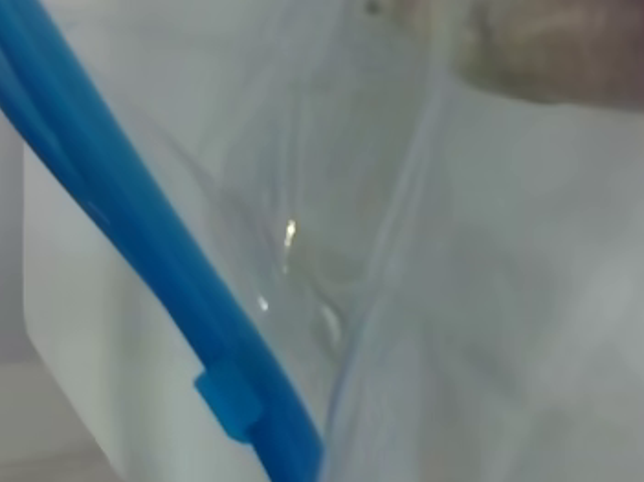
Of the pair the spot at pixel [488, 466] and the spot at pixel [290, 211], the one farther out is the spot at pixel [290, 211].
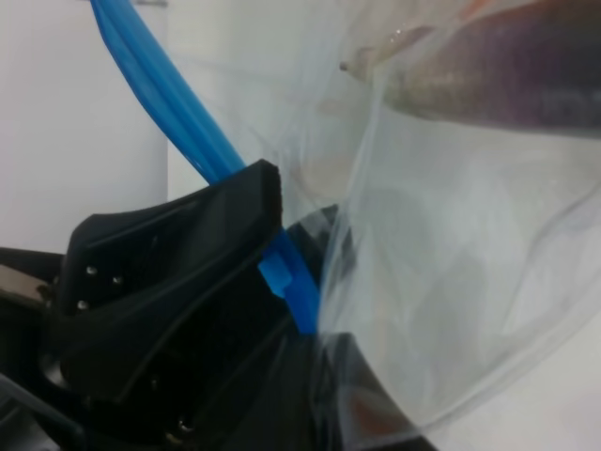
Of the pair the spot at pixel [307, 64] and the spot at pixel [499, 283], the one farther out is the spot at pixel [307, 64].
